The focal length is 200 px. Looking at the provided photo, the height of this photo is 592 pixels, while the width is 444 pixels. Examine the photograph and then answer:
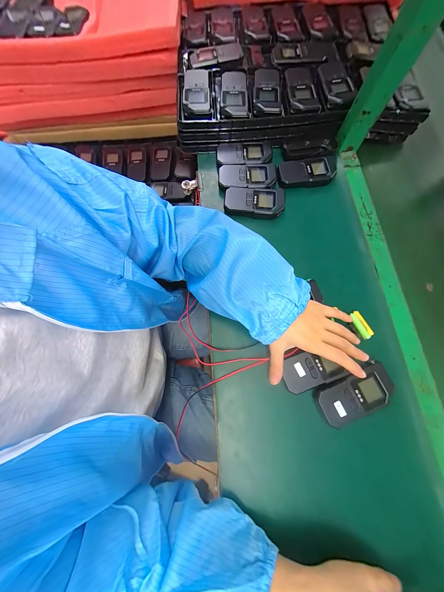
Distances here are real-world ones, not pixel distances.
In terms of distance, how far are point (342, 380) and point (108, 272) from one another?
359mm

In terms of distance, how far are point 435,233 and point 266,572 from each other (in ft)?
2.309

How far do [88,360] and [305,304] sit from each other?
0.291 meters

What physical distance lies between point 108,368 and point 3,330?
0.495 ft

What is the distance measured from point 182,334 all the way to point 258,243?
0.337 metres

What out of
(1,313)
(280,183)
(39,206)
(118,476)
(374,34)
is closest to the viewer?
(1,313)

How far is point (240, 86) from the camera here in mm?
397

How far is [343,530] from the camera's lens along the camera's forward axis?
25.2cm

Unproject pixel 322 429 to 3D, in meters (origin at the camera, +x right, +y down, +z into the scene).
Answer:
(0.152, 0.202, 0.296)

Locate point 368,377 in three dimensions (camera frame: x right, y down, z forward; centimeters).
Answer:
(22.3, 12.3, 29.8)

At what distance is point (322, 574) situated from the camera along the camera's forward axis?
21.9cm

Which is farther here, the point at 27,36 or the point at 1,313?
the point at 27,36

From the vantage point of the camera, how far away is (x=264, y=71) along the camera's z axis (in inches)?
15.73

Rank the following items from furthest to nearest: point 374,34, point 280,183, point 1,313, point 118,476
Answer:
point 374,34 → point 280,183 → point 118,476 → point 1,313

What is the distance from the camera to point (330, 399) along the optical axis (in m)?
0.289

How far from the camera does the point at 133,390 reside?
1.031ft

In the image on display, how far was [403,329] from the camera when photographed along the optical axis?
0.327 metres

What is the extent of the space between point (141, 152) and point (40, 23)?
27.7 centimetres

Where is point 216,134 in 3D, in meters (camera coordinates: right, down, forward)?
(-0.010, -0.332, 0.403)

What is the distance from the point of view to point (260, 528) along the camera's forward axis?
25.4 centimetres

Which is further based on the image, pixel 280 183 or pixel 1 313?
pixel 280 183

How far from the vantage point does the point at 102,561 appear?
186mm
